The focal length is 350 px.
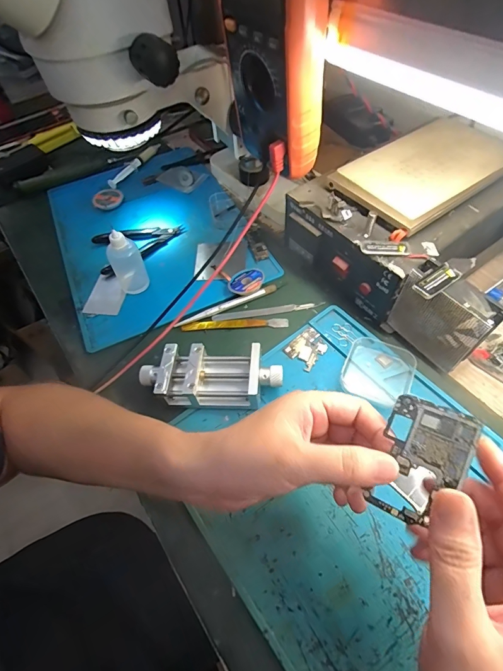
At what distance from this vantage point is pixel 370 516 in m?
0.286

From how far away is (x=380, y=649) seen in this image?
0.789 ft

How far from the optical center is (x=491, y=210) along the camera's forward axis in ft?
1.171

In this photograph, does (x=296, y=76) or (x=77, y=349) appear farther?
(x=77, y=349)

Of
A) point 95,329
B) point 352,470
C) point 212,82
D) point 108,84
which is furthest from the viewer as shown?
point 95,329

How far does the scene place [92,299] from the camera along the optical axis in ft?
1.443

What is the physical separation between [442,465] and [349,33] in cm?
28.8

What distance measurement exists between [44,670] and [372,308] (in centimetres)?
53.4

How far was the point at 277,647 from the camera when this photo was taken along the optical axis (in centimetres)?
24.3

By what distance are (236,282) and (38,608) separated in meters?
0.453

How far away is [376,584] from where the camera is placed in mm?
260

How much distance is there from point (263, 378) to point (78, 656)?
394mm

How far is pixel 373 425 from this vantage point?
229 millimetres

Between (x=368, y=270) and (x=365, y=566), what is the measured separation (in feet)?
0.826

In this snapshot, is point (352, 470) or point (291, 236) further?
point (291, 236)

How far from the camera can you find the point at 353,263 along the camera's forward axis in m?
0.358

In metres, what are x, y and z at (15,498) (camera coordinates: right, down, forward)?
(-0.741, 0.512, 1.106)

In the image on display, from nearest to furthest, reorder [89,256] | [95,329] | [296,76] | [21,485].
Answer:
[296,76] → [95,329] → [89,256] → [21,485]

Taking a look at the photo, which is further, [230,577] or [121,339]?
[121,339]

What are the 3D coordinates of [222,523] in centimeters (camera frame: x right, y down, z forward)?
(-2.4, 15.5, 28.9)

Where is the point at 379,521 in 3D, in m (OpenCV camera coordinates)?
(0.104, 0.150, 0.284)

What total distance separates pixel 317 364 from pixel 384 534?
6.20 inches

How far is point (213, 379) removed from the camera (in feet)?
1.153
